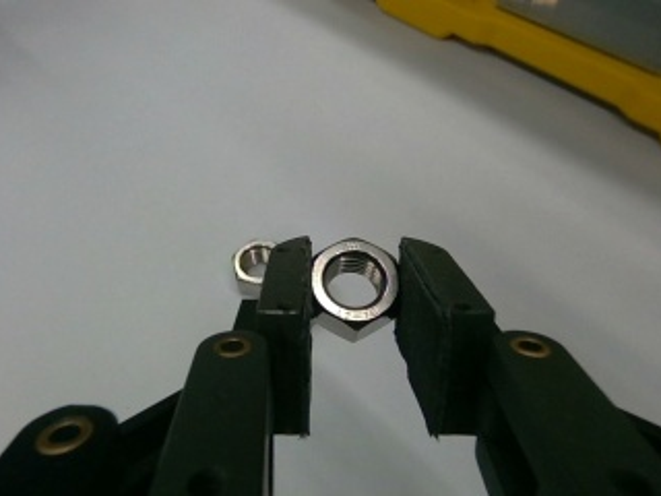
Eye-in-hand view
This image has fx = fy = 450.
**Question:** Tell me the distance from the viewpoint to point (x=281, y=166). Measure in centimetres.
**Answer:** Approx. 22.0 cm

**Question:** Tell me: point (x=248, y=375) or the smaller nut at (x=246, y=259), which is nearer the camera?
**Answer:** Point (x=248, y=375)

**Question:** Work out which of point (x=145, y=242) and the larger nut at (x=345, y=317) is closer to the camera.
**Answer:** The larger nut at (x=345, y=317)

